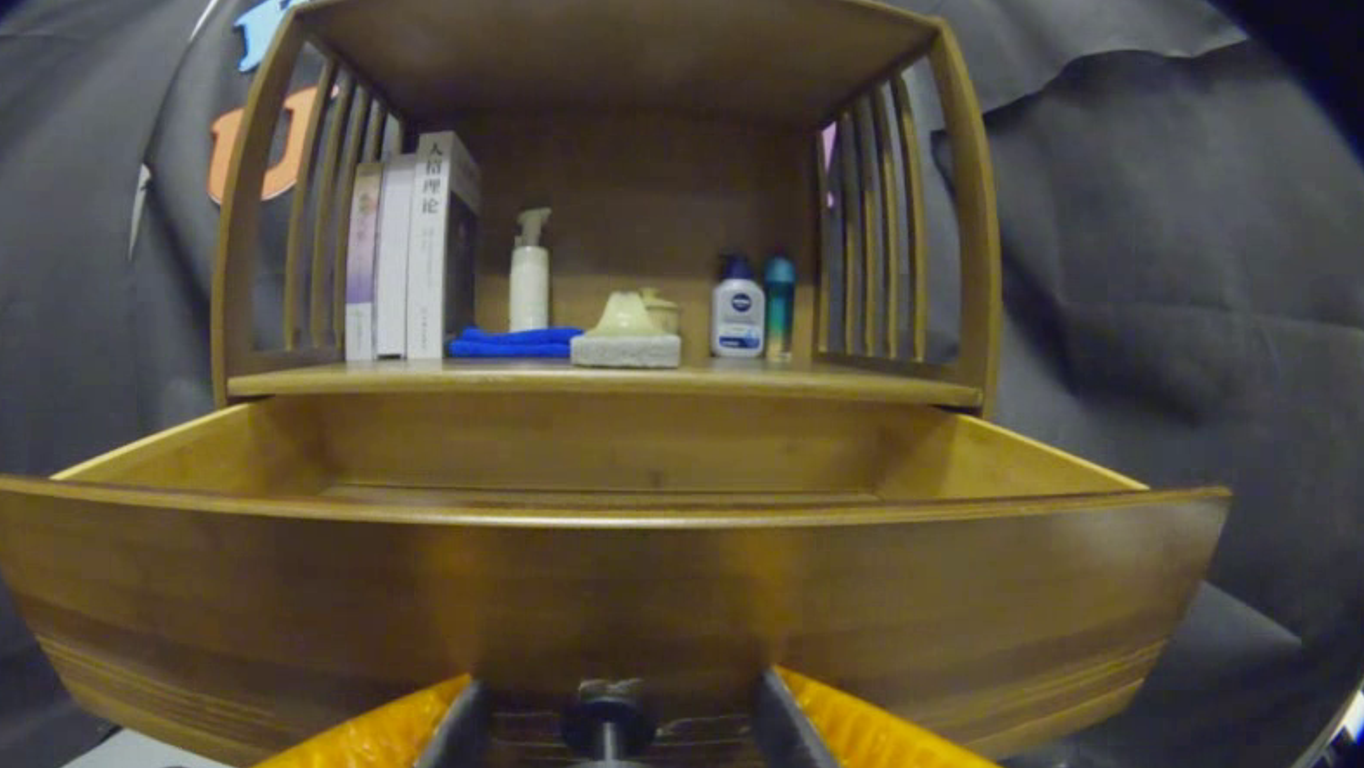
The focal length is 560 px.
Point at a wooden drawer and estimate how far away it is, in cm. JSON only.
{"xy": [342, 546], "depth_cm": 12.8}
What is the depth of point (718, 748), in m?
0.152
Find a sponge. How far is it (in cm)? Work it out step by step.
Location: (628, 347)
Edge pixels: (570, 349), (680, 352)
Span in pixels = √((680 - 570)² + (352 - 349)²) = 110 px
Physical span ≈ 7.1 cm
Depth = focal length · physical span / span in pixels = 560 · 7.1 / 110 = 36.1 cm
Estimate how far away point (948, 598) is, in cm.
14.2
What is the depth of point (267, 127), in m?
0.281
